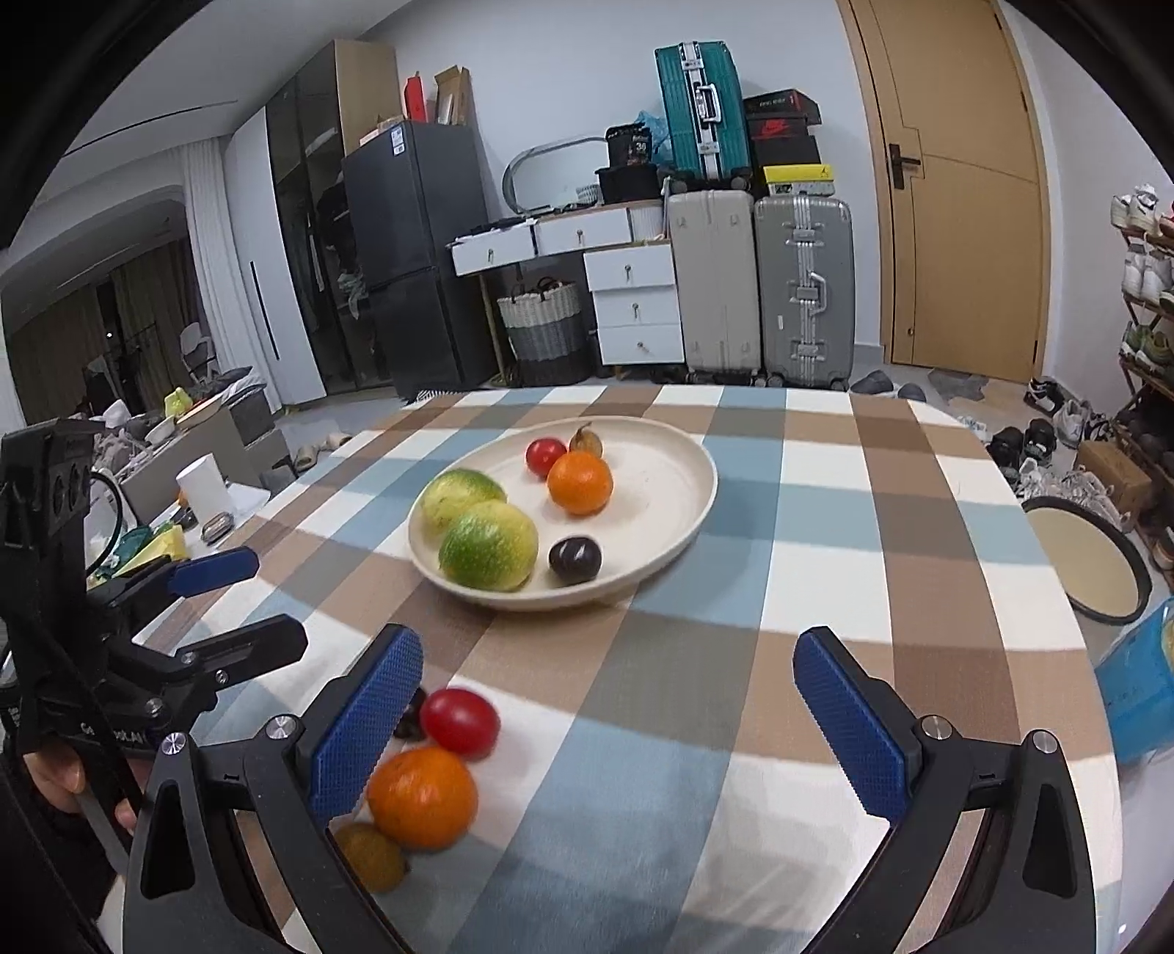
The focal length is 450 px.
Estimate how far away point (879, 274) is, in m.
1.546
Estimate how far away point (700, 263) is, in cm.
141.3
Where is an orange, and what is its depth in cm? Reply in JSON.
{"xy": [422, 796], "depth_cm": 11.5}
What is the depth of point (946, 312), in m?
1.489
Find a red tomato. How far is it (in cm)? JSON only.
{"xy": [458, 720], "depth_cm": 14.8}
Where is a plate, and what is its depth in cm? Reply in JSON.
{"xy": [666, 478], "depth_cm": 30.6}
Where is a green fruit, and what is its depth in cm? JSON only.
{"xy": [491, 548], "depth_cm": 21.1}
